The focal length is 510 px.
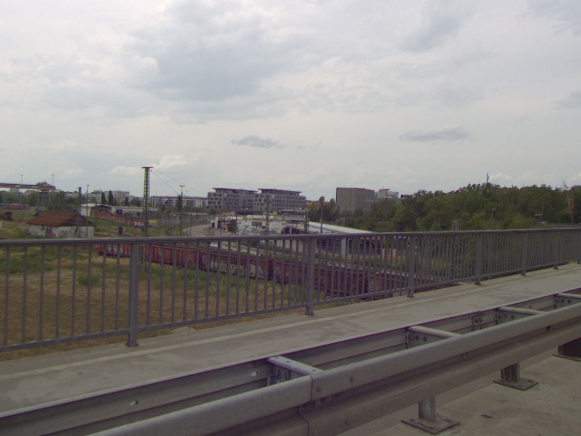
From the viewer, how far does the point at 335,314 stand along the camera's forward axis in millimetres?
46732

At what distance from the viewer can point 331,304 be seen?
50.9 m

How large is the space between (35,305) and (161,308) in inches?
445

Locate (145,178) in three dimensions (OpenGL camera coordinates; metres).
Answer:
(-19.22, 5.14, -67.64)

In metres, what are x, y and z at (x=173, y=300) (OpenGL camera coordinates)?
(-11.65, -7.87, -50.92)

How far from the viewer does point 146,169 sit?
223 ft

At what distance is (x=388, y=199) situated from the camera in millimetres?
68348

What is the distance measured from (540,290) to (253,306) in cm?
4196

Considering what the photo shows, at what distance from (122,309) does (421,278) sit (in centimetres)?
4147

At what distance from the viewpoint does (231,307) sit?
160 feet

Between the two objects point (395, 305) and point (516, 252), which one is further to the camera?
point (395, 305)

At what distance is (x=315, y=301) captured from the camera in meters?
51.9

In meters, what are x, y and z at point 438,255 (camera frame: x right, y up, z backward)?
(2.43, -0.59, -8.61)

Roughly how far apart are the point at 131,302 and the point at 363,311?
2206cm

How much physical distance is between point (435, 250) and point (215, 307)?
4152 centimetres

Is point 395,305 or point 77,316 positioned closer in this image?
point 77,316

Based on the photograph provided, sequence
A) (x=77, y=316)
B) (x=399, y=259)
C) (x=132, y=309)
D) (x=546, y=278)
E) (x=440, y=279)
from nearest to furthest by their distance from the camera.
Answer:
(x=399, y=259) → (x=440, y=279) → (x=546, y=278) → (x=77, y=316) → (x=132, y=309)

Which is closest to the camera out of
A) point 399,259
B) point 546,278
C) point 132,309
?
point 399,259

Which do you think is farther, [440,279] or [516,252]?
[516,252]

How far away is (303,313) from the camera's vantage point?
46675mm

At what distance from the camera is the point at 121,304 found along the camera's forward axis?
47410mm

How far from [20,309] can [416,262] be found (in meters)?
44.5

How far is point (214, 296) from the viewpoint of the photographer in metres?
53.1
